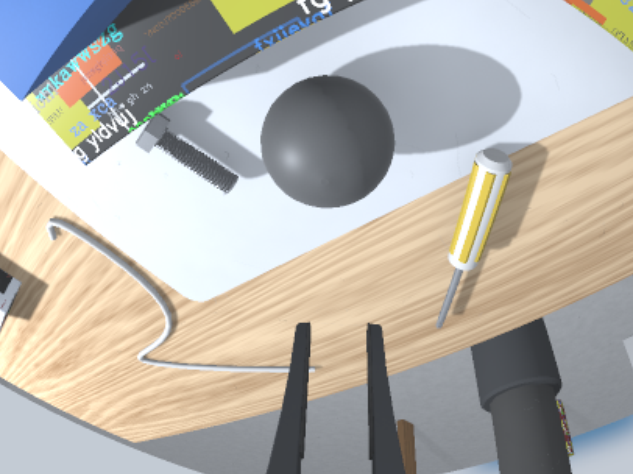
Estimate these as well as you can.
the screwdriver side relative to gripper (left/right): right
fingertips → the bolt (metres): 0.139
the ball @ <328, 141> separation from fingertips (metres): 0.074
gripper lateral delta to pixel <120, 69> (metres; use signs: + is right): -0.075
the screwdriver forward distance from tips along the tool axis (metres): 0.105
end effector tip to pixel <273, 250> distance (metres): 0.170
